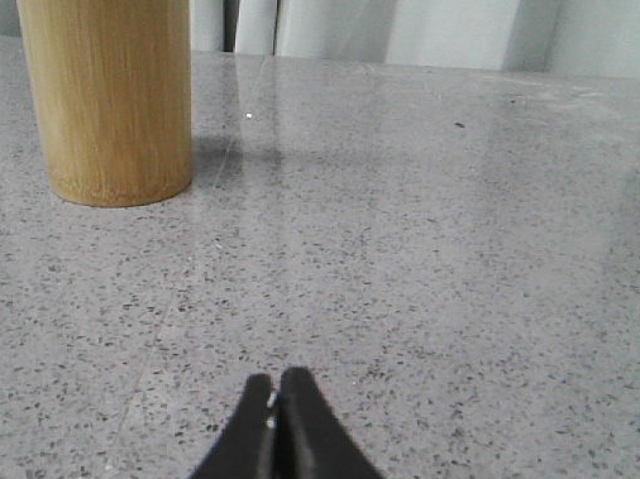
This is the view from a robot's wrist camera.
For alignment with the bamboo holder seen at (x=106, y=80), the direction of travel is left.
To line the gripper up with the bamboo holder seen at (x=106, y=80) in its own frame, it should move 8 cm left and 4 cm up.
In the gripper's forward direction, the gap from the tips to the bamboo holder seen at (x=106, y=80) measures 20 cm.
